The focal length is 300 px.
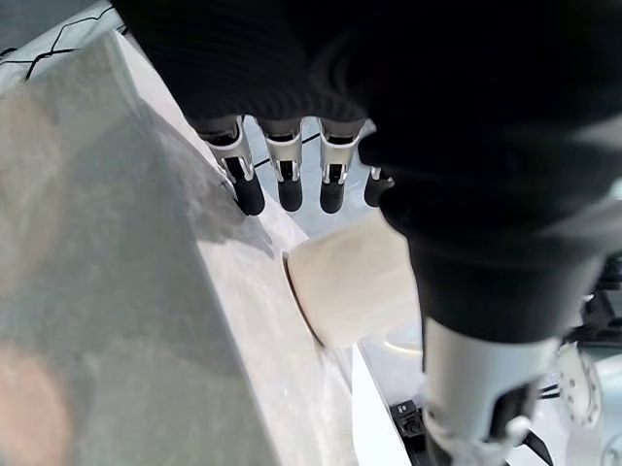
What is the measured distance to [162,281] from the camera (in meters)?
0.095

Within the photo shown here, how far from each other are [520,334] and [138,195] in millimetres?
112

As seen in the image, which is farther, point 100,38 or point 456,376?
point 100,38

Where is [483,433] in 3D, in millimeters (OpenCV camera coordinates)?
(46, 50, 84)

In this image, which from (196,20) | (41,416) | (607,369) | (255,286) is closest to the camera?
(196,20)

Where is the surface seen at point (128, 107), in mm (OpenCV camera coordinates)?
(-66, -51, 106)

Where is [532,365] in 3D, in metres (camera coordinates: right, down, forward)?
(0.049, 0.026, 0.069)

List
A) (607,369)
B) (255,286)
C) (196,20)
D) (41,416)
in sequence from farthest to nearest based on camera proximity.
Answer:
(607,369)
(255,286)
(41,416)
(196,20)

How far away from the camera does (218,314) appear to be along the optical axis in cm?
9.5

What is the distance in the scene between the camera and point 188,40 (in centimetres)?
6.1

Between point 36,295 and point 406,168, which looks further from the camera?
point 36,295

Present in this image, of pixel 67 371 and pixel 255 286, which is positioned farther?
pixel 255 286

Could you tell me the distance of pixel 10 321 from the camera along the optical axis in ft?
0.300

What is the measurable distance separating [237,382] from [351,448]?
12.4cm

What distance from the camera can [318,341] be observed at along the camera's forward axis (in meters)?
0.219

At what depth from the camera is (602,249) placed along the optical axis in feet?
0.185

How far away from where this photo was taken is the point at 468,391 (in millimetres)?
76

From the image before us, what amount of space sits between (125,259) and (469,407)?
108 mm

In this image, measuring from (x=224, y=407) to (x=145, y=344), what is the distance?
0.031m

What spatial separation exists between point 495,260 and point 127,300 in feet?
0.327

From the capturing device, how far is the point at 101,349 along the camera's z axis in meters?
0.091

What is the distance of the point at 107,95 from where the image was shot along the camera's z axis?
0.351 ft

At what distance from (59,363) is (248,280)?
67 millimetres
